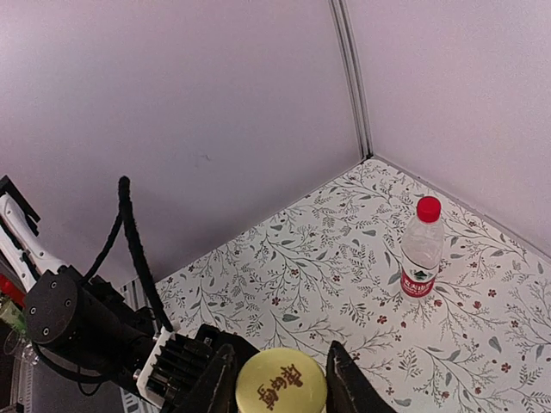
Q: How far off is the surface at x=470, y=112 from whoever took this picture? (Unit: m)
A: Looks like 0.472 m.
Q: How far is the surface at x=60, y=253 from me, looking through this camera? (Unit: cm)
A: Around 59.1 cm.
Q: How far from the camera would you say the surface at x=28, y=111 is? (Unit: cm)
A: Depth: 42.7 cm.
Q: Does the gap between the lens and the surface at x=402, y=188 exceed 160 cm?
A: nope
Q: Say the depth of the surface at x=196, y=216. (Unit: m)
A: Somewhere near 0.726 m.
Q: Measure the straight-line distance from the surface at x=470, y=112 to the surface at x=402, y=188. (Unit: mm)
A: Close to 268 mm.
